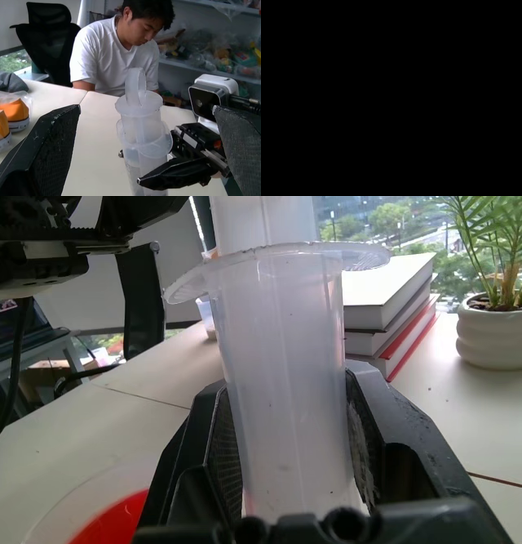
Query: Say the depth of pixel 138,175.
Result: approx. 17.8 cm
Query: From where this photo was taken, how far away is the person at 123,41?
Result: approx. 90.8 cm
Query: Pixel 21,123 is how far from the camera?
Result: approx. 43.1 cm
Query: ok so pixel 144,45 and pixel 55,118, which one is further away from the camera in this shot
Result: pixel 144,45
